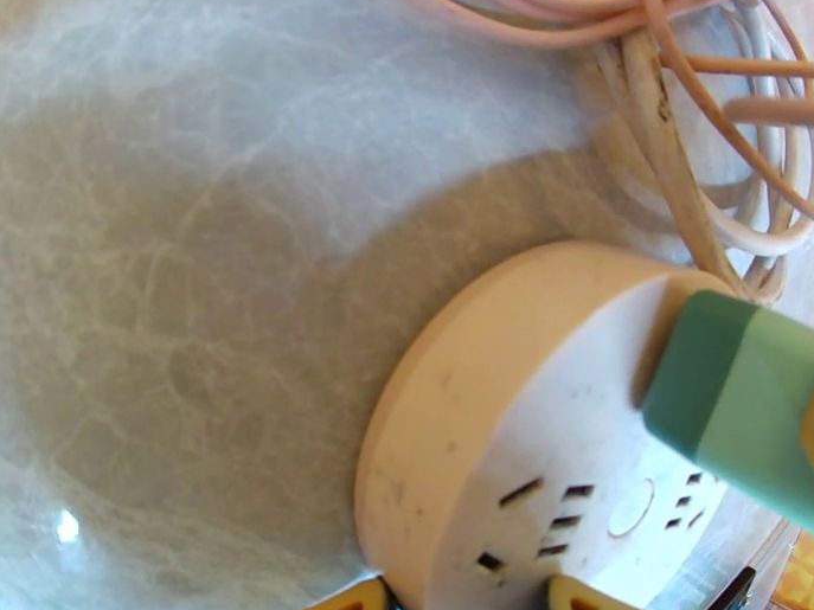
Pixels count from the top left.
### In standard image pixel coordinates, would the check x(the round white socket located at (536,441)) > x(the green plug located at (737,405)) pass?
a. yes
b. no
b. no

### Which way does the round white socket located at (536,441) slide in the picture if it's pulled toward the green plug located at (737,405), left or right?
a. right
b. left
a. right

